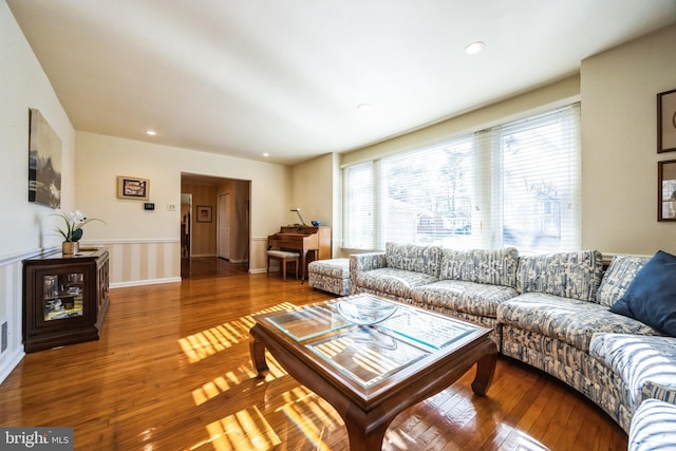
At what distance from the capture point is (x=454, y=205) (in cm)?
337

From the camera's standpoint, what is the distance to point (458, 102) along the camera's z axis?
2977mm

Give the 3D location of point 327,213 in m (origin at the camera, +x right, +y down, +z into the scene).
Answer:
(-0.20, -0.23, 5.11)

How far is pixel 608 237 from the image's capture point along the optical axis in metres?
2.14

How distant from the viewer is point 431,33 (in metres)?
1.91

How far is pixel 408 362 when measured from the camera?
3.76 feet

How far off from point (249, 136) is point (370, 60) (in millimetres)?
2547

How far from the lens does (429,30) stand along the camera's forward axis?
188cm

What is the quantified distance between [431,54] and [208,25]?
171cm

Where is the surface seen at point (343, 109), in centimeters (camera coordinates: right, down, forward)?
(7, -140, 315)

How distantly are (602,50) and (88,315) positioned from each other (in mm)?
4861

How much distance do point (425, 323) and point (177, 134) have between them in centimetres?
436

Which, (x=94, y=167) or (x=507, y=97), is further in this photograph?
(x=94, y=167)

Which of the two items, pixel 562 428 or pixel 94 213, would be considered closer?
pixel 562 428

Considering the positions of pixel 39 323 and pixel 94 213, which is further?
pixel 94 213

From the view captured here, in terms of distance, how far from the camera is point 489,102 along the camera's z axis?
9.74ft

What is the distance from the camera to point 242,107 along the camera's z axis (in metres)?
3.11

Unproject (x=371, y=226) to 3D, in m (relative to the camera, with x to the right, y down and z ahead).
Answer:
(0.58, 0.02, 4.55)

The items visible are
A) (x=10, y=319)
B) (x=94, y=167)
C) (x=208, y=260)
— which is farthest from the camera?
(x=208, y=260)

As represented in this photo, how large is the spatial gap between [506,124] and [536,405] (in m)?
2.68

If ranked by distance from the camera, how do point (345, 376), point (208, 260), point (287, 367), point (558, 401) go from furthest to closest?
point (208, 260) > point (558, 401) > point (287, 367) > point (345, 376)

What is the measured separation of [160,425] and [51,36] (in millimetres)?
2785

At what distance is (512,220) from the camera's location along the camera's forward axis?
113 inches
